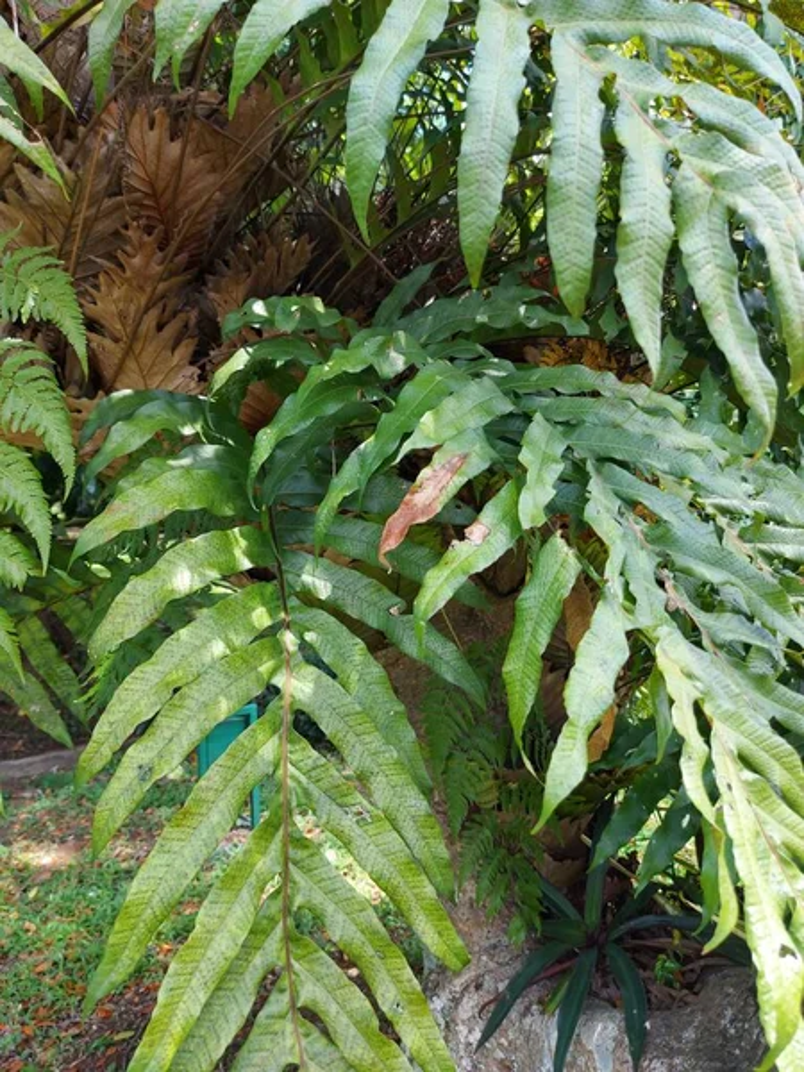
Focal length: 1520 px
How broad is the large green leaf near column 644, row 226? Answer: 5 cm.
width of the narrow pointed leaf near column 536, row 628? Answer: 4 cm.
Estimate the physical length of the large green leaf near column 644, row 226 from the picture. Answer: 24 cm.
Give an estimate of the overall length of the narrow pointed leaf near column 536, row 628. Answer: 19 cm.
